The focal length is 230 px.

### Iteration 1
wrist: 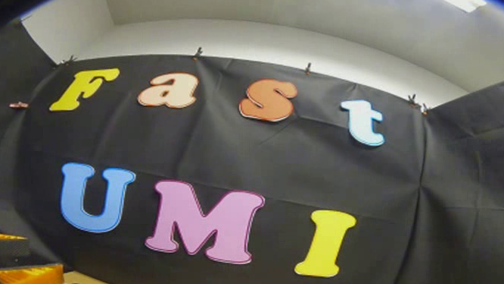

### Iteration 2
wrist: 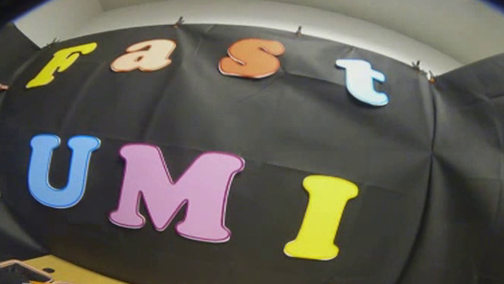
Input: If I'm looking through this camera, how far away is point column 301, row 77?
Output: about 67.6 cm
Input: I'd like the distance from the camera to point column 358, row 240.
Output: about 56.5 cm
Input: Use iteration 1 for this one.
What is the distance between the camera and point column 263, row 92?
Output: about 85.8 cm
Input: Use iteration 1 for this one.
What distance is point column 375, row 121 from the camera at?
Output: about 84.3 cm
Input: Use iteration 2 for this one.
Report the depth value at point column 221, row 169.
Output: about 59.4 cm
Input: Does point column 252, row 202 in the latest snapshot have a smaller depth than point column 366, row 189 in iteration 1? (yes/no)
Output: yes
